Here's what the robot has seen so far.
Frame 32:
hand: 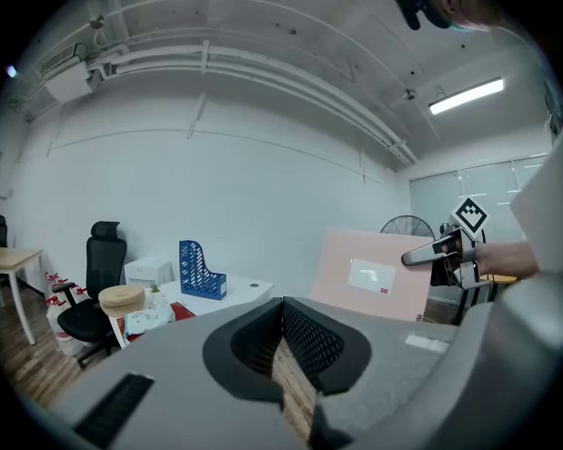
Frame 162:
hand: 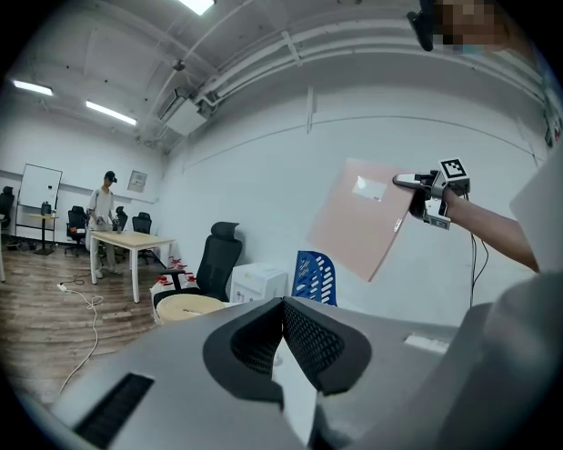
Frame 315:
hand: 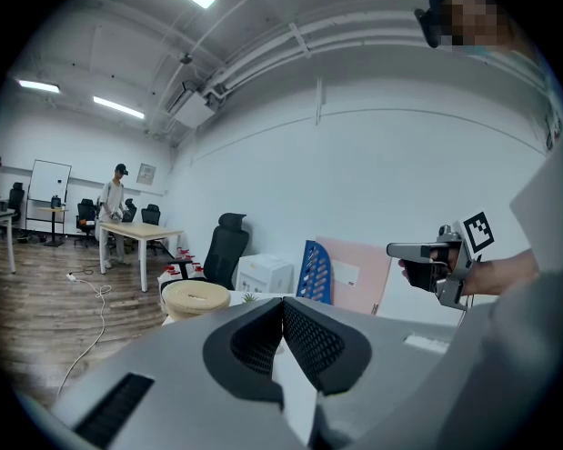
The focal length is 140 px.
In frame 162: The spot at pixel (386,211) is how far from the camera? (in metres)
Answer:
~0.31 meters
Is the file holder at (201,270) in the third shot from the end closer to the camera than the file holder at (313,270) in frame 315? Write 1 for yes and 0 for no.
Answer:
0
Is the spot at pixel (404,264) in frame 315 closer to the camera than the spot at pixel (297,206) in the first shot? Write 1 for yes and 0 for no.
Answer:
1
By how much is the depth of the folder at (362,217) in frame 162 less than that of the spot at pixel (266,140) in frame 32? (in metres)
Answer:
1.10 meters
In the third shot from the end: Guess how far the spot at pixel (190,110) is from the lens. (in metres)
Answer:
~1.12 meters
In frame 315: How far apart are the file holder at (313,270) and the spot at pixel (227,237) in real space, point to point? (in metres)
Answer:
~1.04 meters
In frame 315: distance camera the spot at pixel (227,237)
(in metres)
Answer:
~1.27 meters
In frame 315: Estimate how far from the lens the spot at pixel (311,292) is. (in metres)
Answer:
~0.43 meters
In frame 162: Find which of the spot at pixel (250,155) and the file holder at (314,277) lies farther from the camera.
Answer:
The spot at pixel (250,155)
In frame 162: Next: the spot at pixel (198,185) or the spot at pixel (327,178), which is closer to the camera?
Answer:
The spot at pixel (327,178)
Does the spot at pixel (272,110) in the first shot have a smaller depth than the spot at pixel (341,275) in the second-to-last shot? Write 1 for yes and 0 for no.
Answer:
0
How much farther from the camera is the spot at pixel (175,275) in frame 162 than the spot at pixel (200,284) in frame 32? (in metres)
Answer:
0.40 meters
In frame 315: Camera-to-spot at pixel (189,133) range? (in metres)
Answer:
~2.85 meters
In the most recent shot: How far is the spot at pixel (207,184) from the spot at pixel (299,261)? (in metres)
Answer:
~1.83 meters
